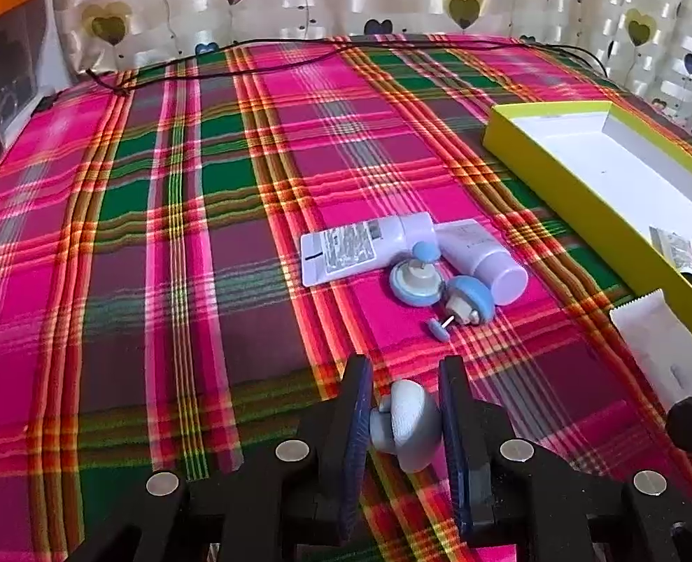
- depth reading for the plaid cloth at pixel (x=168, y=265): 23 centimetres
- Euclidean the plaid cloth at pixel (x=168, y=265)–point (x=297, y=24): 44 centimetres
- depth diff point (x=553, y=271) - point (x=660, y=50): -39 centimetres
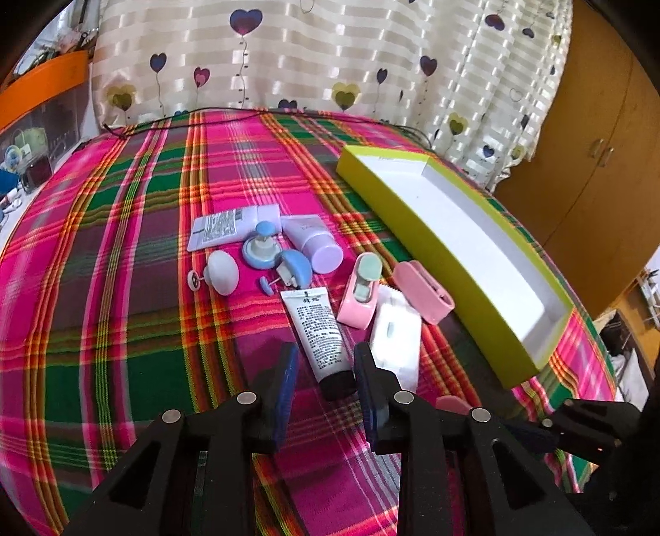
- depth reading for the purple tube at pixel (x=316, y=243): 16 centimetres
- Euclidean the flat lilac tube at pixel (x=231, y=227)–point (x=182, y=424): 13 centimetres
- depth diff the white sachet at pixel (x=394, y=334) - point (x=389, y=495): 6 centimetres
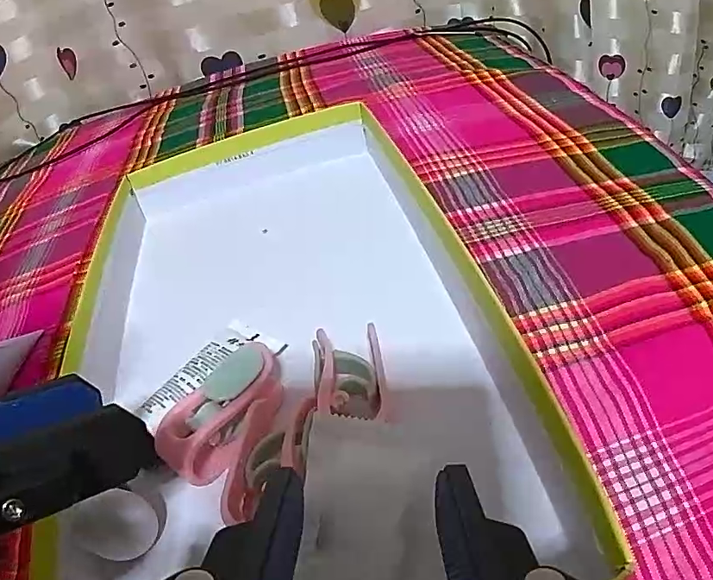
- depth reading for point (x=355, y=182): 29 centimetres
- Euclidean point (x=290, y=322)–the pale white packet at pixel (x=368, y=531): 10 centimetres
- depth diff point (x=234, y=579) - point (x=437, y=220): -12 centimetres
